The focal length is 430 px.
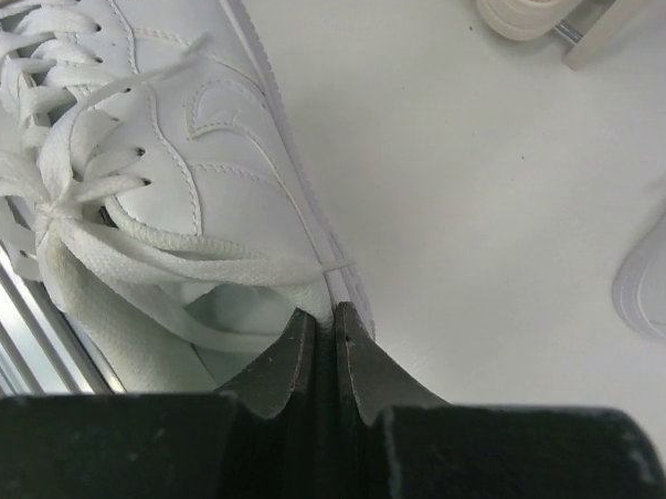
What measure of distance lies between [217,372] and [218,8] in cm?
13.5

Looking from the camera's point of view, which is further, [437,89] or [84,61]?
[437,89]

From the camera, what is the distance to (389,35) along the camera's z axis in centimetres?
42.5

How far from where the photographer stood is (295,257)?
12.6cm

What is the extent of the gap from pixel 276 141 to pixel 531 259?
1.071 feet

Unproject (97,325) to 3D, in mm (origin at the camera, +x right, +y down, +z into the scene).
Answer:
(-67, 22, 124)

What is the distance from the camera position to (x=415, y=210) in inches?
16.10

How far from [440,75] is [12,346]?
48.7cm

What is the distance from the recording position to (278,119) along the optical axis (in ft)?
0.528

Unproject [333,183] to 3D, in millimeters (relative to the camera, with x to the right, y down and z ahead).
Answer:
(0, -63, 415)

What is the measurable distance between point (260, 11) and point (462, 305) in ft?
1.148

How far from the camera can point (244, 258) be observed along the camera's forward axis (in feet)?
0.397

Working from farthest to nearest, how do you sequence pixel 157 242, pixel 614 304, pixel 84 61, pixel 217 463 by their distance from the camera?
pixel 614 304
pixel 84 61
pixel 157 242
pixel 217 463

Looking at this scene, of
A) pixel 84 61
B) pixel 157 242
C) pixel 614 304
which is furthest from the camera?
pixel 614 304

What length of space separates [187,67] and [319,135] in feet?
0.919

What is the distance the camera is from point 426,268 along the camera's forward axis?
40.4 centimetres

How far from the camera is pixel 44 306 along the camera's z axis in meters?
0.416

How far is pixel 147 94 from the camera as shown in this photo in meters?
0.134

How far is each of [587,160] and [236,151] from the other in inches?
15.22

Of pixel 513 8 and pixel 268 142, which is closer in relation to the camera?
pixel 268 142

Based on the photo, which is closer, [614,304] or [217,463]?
[217,463]

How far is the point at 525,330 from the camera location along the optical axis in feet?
1.296

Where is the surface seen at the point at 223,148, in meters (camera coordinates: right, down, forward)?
(-0.034, -0.032, 0.136)
